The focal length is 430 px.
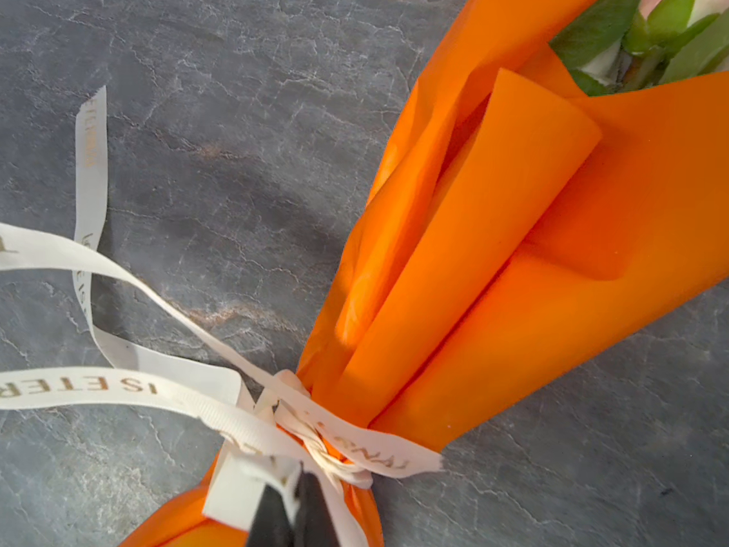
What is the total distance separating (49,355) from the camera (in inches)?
9.98

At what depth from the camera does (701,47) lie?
0.221 meters

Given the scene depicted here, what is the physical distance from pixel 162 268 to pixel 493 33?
223mm

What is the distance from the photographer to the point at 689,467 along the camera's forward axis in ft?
0.802

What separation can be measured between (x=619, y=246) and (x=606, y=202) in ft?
0.081

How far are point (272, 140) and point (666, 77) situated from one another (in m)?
0.215

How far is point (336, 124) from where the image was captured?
0.983 ft

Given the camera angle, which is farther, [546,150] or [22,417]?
[22,417]

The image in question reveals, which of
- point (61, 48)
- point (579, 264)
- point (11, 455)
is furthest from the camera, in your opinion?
point (61, 48)

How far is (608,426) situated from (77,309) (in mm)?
314

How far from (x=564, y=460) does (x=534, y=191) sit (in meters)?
0.139

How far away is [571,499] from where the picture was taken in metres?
0.239

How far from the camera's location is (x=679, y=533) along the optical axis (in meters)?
0.236

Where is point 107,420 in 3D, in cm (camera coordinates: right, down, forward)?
(-15.6, 8.4, 24.4)

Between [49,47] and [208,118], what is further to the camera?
[49,47]

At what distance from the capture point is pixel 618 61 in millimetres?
262

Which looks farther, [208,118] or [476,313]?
[208,118]

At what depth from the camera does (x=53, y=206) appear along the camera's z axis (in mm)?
283

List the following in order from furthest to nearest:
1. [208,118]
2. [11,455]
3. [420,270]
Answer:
[208,118], [11,455], [420,270]

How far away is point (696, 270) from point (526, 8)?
11.7 cm

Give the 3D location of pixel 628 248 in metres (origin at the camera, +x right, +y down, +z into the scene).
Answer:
(0.094, -0.010, 0.180)

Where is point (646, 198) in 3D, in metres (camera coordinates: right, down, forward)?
(0.107, -0.028, 0.190)

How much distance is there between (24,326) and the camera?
0.259 metres
